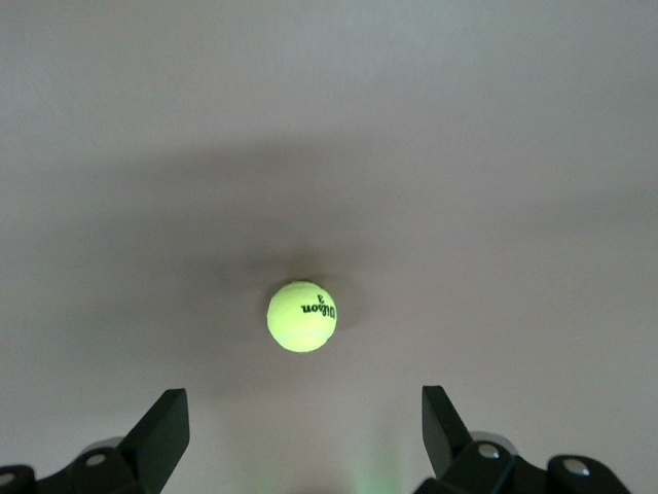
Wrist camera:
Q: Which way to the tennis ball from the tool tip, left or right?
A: left
